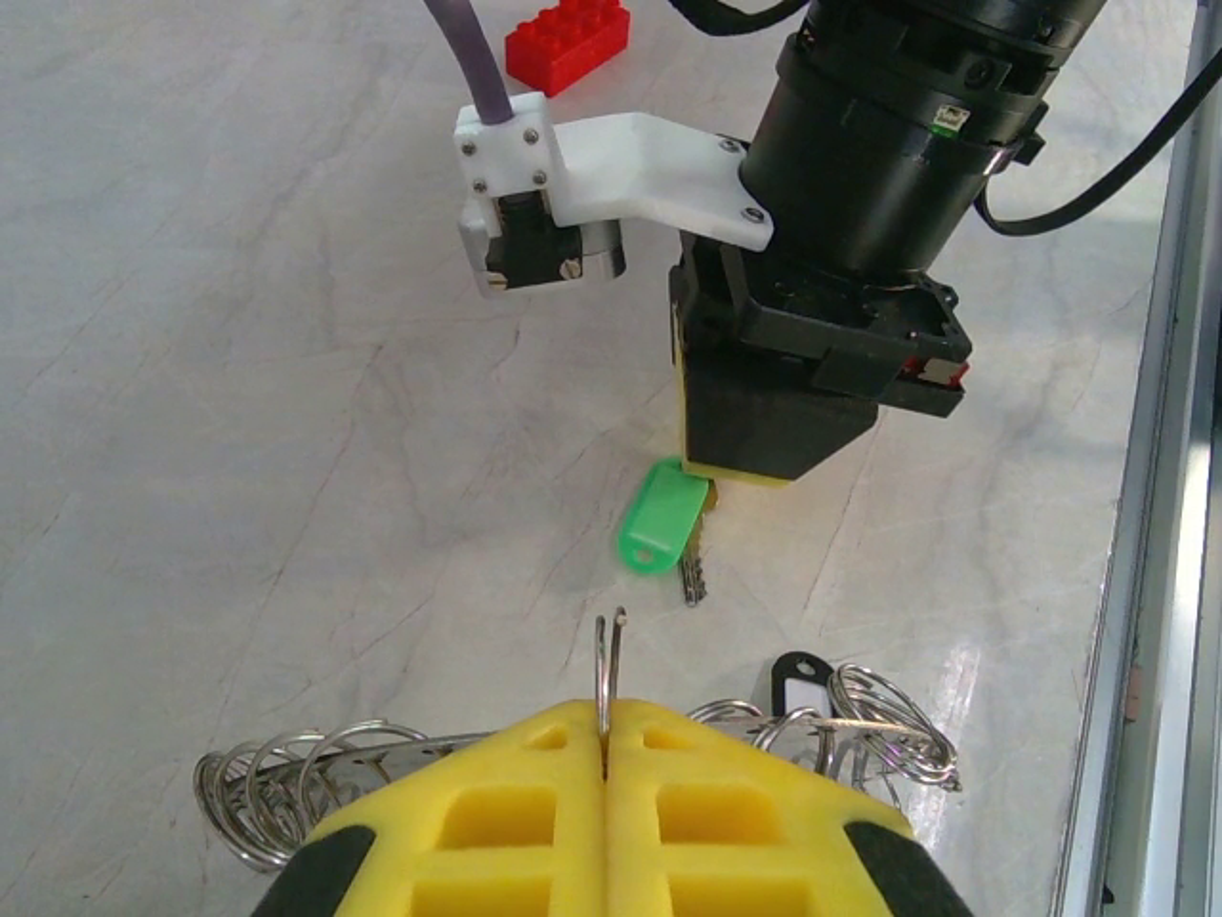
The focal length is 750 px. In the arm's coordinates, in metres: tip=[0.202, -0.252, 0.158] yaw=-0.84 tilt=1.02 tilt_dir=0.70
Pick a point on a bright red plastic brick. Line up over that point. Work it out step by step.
Bright red plastic brick: pixel (575, 37)
Where the gripper would land: (575, 848)
Offset right in the picture ≈ -0.007 m
Offset up in the picture ≈ 0.357 m
Picture right, in the arm's axes = (cos(yaw), sin(yaw)) = (cos(-0.84), sin(-0.84)) = (0.667, -0.745)
Picture up, in the arm's axes = (-sin(yaw), cos(yaw)) = (0.745, 0.667)
Move = offset right · picture right + offset up · picture up = -0.007 · (0.667, -0.745) + 0.357 · (0.745, 0.667) = (0.261, 0.243) m
Goal = tip + move = (0.202, -0.252) + (0.261, 0.243) = (0.463, -0.009) m
Length of the move = √(0.261² + 0.243²) = 0.357 m
Lined up before the move (within 0.02 m)? 0.357 ≥ 0.02, so no
